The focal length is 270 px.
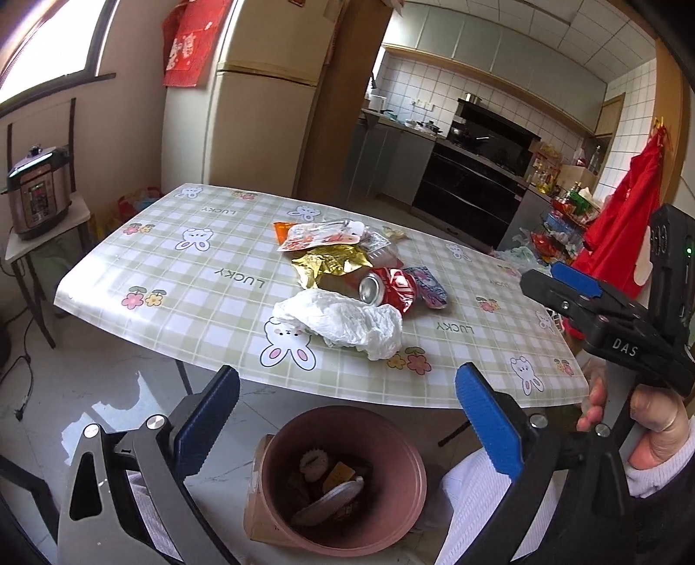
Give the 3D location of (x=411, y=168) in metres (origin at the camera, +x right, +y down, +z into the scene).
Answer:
(0.600, -1.104, 2.231)

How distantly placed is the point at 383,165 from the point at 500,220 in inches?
45.58

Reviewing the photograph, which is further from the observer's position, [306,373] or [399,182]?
[399,182]

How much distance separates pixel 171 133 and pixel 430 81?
2.64 meters

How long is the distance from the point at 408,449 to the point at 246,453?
1.617 feet

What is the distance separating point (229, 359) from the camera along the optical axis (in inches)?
12.57

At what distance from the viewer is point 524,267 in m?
1.40

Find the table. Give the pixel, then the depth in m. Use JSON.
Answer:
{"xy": [183, 278], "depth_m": 0.403}

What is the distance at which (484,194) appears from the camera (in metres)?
2.02

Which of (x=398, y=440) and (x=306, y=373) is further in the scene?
(x=398, y=440)

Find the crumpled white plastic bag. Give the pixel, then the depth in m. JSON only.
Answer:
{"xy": [341, 324], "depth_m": 0.323}

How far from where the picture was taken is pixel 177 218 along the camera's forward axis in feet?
1.77

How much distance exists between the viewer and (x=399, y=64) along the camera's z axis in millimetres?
2148

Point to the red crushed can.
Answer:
(391, 289)

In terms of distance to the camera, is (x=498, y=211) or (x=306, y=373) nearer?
(x=306, y=373)

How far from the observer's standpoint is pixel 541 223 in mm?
1818

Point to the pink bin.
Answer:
(343, 478)

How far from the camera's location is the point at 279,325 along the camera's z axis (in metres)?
0.39

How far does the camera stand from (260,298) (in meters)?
0.42

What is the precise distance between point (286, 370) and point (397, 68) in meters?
3.23

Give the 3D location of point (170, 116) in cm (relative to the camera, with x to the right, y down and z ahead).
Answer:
(-72.5, -71.1, 75.1)
